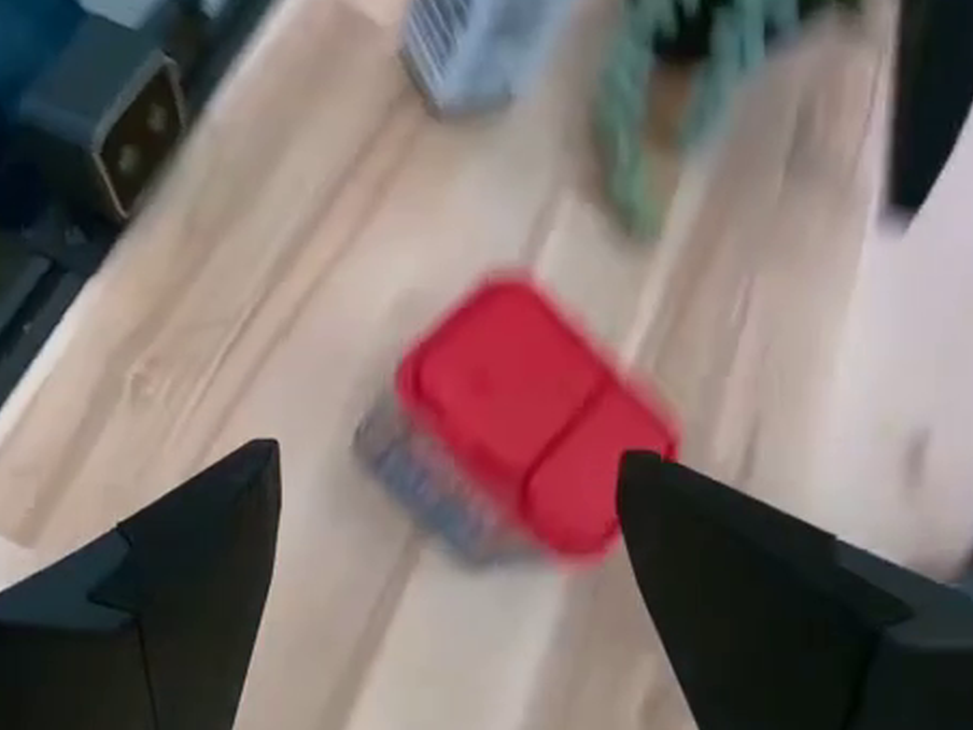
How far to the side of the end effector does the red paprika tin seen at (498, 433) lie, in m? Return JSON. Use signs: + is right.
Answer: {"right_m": 0.014}
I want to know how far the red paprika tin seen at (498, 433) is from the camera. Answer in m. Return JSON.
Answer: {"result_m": 0.158}
